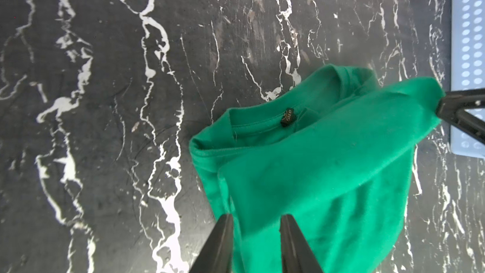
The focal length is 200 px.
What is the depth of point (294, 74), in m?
0.205
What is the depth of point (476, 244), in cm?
38.2
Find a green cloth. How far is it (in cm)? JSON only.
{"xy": [352, 203], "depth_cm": 20.2}
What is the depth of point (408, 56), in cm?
29.6
